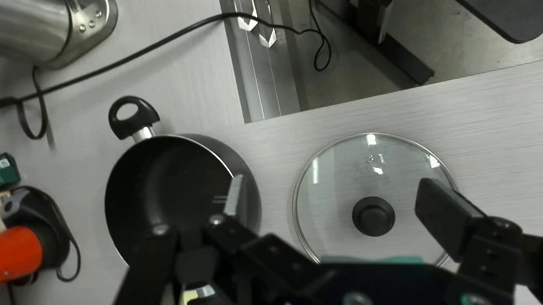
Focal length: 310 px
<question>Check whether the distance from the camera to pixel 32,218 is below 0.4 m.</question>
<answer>No</answer>
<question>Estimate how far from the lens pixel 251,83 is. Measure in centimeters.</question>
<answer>About 65.9 cm</answer>
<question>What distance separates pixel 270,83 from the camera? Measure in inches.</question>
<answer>About 33.4 in</answer>
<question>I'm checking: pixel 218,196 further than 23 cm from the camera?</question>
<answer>Yes</answer>
